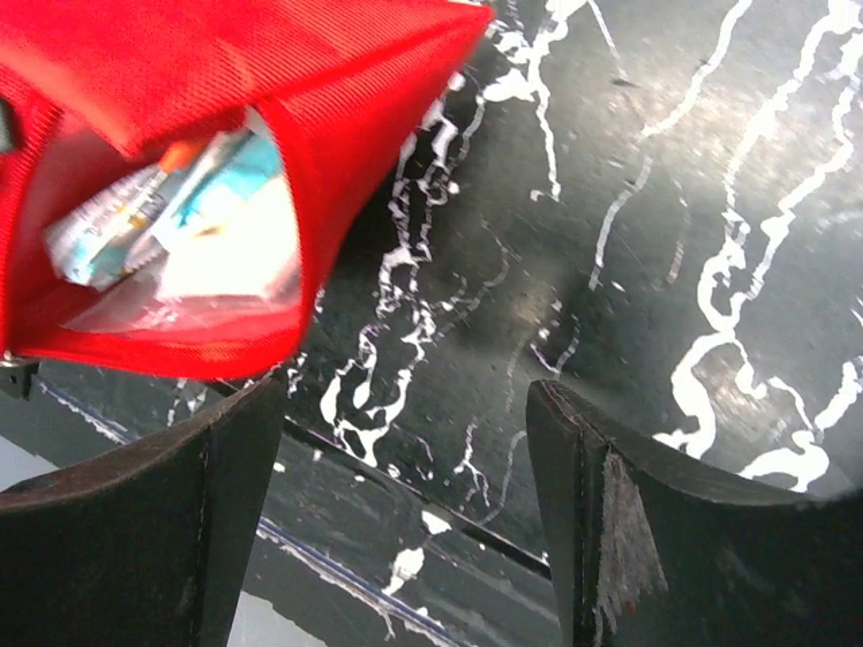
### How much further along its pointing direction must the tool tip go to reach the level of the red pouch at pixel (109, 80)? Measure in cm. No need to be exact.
Around 2 centimetres

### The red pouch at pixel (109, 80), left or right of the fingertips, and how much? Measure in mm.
53 millimetres to the left

